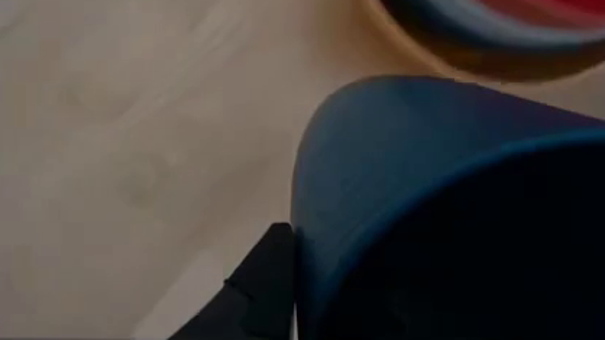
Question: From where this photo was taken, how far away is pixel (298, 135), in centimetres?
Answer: 27.7

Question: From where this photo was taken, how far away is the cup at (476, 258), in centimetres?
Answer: 14.6

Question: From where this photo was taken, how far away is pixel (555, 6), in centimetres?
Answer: 18.0

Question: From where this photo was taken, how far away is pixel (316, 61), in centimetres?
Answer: 27.8

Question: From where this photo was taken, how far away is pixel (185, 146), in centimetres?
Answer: 26.7

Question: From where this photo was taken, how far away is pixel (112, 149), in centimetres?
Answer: 26.0

